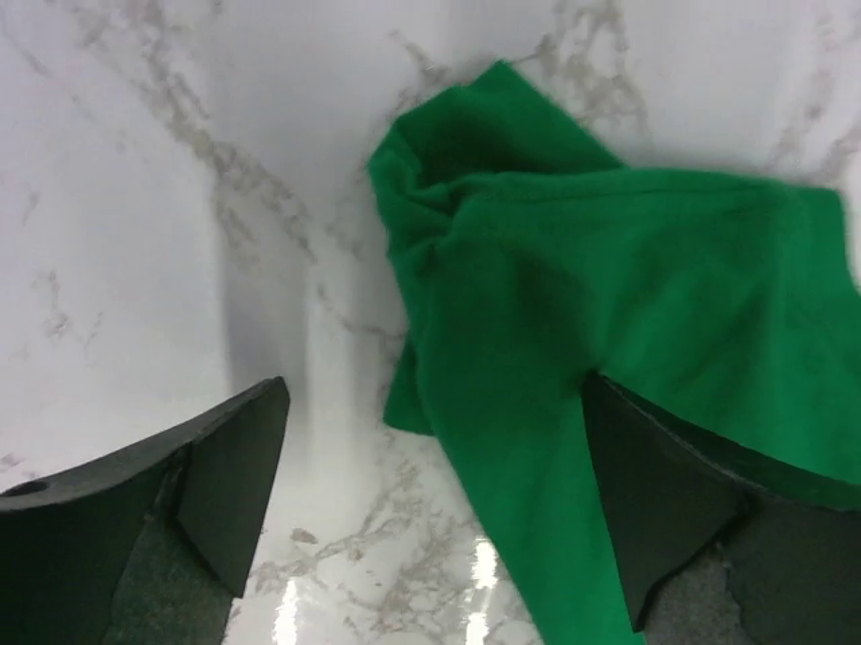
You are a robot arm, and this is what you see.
How far must you still advance to be level with the green cloth at (552, 262)?
Roughly 18 millimetres
Checking alignment with the green cloth at (552, 262): does the arm go left or right?
Right
